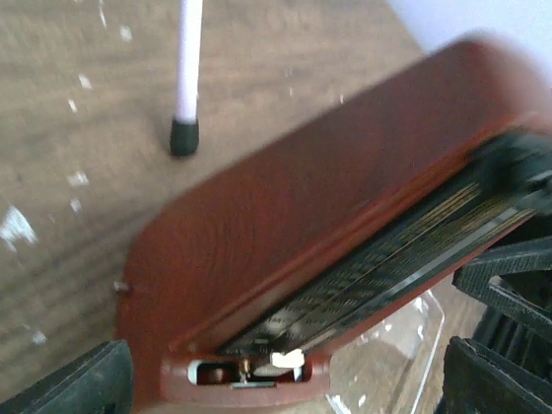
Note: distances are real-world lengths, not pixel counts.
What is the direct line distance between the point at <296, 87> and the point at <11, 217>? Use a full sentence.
In the real scene, the point at <296, 87> and the point at <11, 217> are separated by 0.271 meters, point to point.

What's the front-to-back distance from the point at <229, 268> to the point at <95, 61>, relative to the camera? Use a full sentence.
The front-to-back separation from the point at <229, 268> back to the point at <95, 61> is 0.150 meters.

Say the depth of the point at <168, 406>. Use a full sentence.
From where the picture was taken, the point at <168, 406> is about 0.142 meters away.

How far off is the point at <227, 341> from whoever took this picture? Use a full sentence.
Along the camera's viewing axis, the point at <227, 341> is 0.135 meters out.

